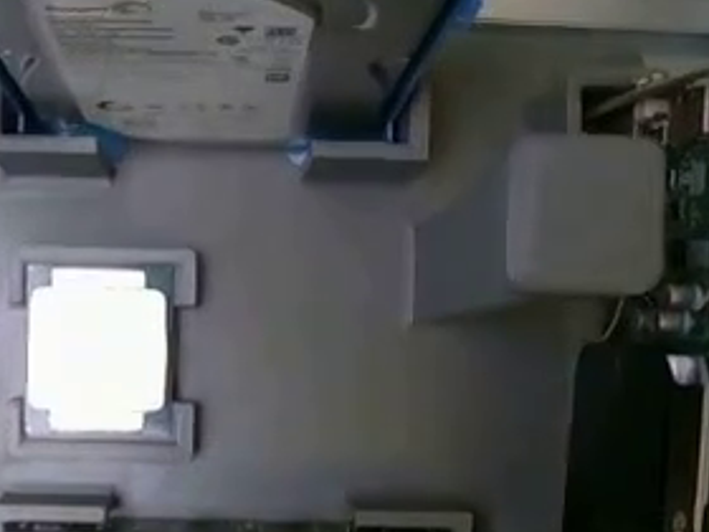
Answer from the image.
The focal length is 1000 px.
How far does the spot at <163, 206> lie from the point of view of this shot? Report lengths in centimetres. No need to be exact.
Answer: approximately 32 cm
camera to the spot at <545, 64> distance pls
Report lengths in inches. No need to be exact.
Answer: approximately 14 in
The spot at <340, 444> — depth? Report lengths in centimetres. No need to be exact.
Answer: approximately 32 cm
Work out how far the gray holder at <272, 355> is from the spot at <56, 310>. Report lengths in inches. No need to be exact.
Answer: approximately 3 in
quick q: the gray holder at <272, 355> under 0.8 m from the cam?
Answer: yes
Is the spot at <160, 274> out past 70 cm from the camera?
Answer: no
